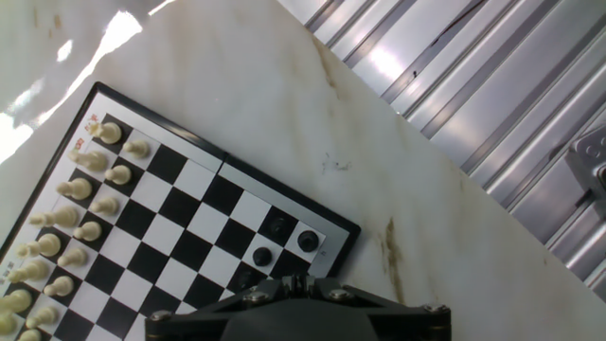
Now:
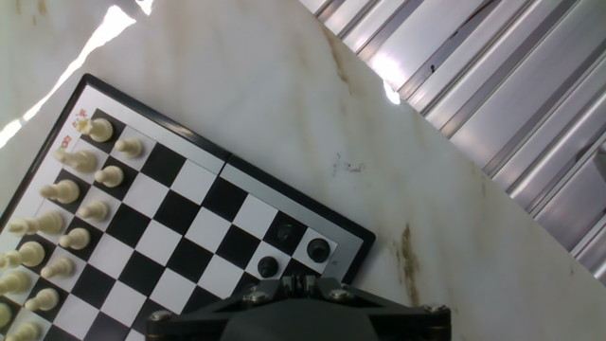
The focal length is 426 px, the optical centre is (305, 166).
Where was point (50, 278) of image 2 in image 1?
[66, 266]
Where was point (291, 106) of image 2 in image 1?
[283, 110]
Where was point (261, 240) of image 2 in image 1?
[256, 232]
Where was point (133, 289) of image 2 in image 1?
[141, 277]
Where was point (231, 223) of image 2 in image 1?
[228, 216]
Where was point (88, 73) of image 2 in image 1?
[99, 81]
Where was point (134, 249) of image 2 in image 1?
[141, 241]
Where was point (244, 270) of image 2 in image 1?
[241, 260]
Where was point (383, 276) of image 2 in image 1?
[368, 265]
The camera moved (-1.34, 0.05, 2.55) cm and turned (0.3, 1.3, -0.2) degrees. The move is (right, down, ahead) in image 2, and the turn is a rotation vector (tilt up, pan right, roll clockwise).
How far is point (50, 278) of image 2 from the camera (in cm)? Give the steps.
Match in image 1: (66, 266)
Lens distortion: small
Without the rotation = (66, 266) rotated by (-0.3, -1.3, 0.2) degrees = (52, 269)
Parallax in y = 269 − 278 = -9 px, too small to triangulate
Depth ≈ 26.8 cm
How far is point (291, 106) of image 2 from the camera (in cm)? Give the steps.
Match in image 1: (283, 110)
Lens distortion: small
Without the rotation = (283, 110) rotated by (-0.3, -1.3, 0.2) degrees = (274, 112)
Parallax in x = 274 − 291 = -17 px
Pixels from centre = 274 − 305 = -31 px
Depth = (focal length × move right − pixels from centre × move ahead) ÷ parallax = (426 × (-1.34) − (-31) × 2.55) ÷ (-17) = (-570.84 − (-79.05)) ÷ (-17) = -491.79 ÷ (-17) = 28.9 cm
